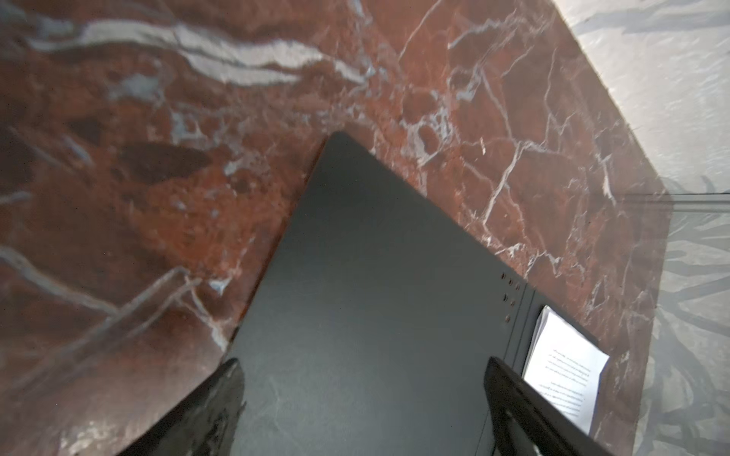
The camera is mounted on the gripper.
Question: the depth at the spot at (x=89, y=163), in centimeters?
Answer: 8.8 centimeters

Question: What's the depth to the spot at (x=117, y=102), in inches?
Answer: 3.6 inches

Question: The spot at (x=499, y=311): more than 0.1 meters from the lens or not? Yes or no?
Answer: Yes

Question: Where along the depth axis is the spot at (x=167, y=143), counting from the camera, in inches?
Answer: 3.9 inches

